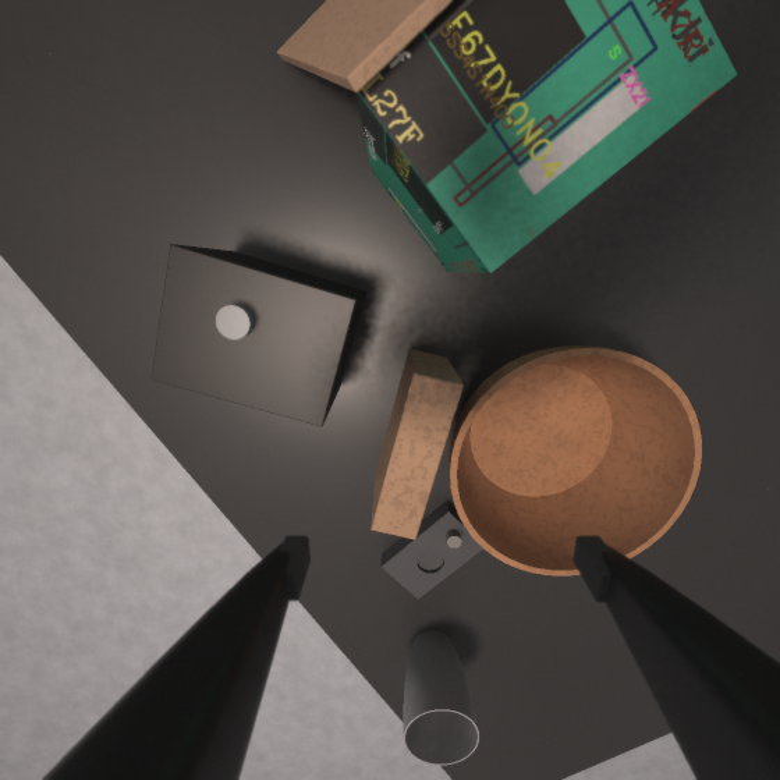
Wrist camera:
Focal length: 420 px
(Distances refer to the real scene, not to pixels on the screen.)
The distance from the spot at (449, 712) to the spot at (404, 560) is 12.0 cm.
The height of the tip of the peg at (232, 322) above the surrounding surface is 0.8 cm.
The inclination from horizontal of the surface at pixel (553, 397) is 0 degrees.
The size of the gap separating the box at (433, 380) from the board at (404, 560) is 2.9 cm.
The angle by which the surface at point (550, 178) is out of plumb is 90 degrees.
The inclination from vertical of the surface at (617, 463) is 26 degrees.
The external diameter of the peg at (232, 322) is 1.5 cm.
